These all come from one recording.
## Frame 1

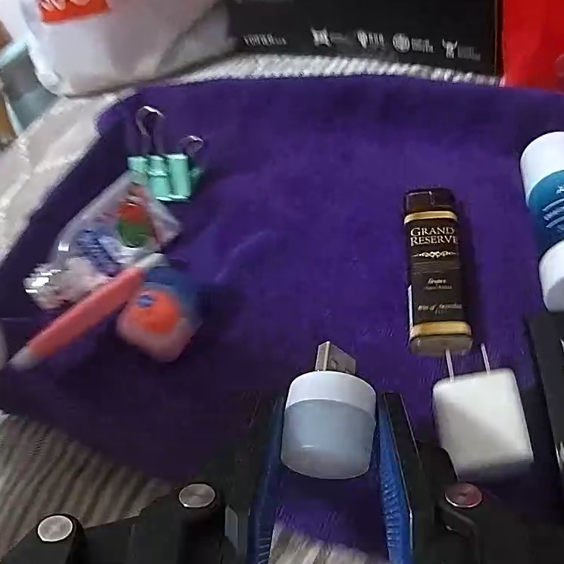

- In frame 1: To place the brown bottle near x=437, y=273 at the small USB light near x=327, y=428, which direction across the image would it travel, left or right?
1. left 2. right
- 1
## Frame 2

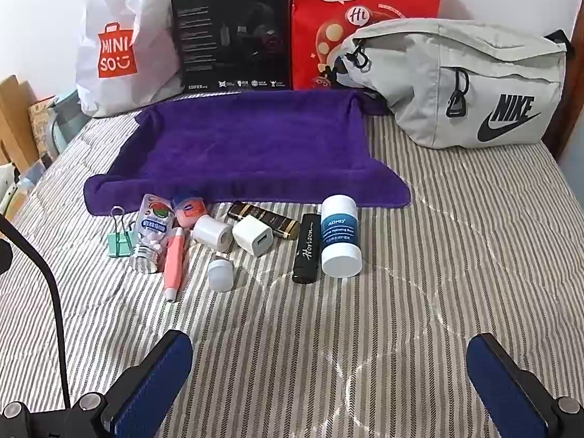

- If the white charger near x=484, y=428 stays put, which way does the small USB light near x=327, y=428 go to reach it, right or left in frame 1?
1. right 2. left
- 1
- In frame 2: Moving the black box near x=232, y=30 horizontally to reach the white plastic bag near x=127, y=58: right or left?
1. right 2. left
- 2
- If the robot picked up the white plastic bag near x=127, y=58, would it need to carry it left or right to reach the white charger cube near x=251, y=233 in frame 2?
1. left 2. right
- 2
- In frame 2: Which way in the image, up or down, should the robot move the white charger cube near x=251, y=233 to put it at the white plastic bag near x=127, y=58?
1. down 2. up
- 2
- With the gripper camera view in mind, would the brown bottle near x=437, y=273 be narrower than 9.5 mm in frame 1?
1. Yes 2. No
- 2
